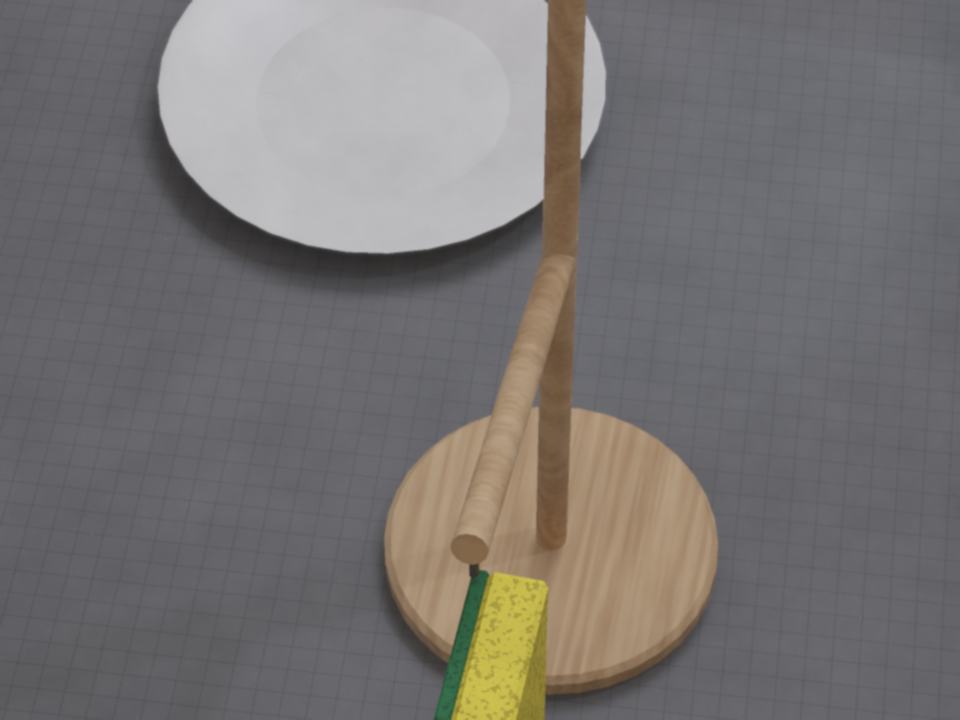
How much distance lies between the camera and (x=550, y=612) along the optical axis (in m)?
1.352

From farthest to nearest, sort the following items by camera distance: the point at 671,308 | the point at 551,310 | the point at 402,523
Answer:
1. the point at 671,308
2. the point at 402,523
3. the point at 551,310

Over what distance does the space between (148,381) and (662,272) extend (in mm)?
255

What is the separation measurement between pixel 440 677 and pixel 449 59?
36.6cm

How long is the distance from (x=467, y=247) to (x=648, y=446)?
15.5cm

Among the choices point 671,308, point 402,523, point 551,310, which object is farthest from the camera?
point 671,308

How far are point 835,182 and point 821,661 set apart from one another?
0.280 m

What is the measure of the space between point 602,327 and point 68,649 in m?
0.302

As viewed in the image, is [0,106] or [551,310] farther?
[0,106]

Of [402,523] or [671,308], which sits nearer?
[402,523]

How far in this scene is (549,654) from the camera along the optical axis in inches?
52.71

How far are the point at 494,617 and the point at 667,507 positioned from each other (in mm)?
320

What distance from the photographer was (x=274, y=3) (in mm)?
1580

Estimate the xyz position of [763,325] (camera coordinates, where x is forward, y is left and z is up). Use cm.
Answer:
(146.6, -13.6, 1.7)

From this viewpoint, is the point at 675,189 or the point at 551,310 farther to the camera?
the point at 675,189

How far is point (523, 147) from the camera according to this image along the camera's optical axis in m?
1.522

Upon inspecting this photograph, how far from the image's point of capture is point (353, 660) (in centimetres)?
135.4

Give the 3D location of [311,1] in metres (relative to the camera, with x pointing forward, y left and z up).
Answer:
(1.585, 0.088, 0.187)

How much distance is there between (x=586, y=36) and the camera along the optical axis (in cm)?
155.5

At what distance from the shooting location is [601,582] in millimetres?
1361

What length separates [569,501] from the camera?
1.388m

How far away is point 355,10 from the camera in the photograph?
1.587 m

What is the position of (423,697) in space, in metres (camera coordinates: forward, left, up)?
(1.342, 0.025, -0.149)
